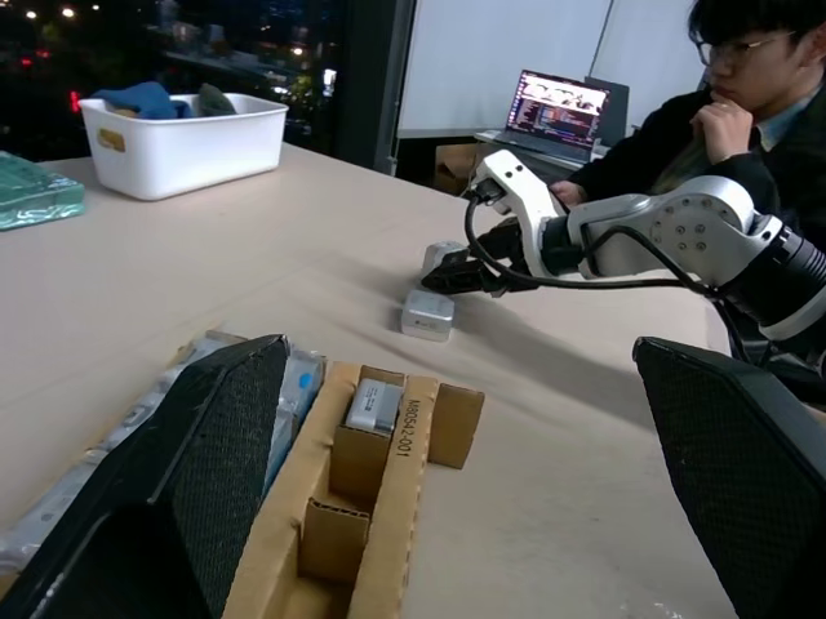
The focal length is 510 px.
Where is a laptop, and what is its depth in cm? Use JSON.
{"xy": [555, 115], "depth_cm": 153.2}
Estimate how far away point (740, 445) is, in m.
0.070
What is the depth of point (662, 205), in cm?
32.8
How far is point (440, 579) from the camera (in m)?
0.226
